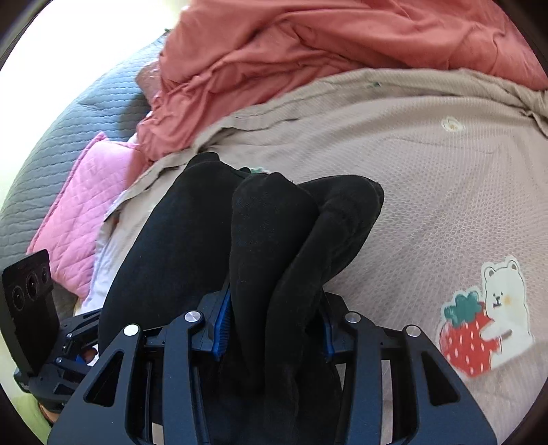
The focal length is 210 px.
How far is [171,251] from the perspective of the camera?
129mm

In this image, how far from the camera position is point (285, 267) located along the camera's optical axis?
8.5 centimetres

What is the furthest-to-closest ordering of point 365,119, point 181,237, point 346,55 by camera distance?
point 346,55 → point 365,119 → point 181,237

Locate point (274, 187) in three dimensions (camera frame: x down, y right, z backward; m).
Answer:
(-0.018, 0.001, -0.102)

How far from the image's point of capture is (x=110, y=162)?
622 millimetres

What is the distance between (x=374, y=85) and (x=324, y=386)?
1.062 feet

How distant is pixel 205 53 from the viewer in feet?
1.069

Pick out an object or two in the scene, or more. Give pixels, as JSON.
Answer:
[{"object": "grey quilted cover", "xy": [75, 116]}]

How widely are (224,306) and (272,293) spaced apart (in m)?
0.022

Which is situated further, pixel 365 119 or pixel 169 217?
pixel 365 119

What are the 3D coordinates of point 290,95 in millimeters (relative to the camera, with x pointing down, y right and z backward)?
(-215, 30, -300)

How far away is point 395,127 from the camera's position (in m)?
0.200

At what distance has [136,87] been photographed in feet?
2.741

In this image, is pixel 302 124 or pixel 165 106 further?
pixel 165 106

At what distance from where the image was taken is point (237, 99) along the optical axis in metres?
0.389

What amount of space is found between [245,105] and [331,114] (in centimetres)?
21.3

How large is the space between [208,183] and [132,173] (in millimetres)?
701

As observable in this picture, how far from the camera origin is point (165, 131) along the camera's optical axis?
449 millimetres
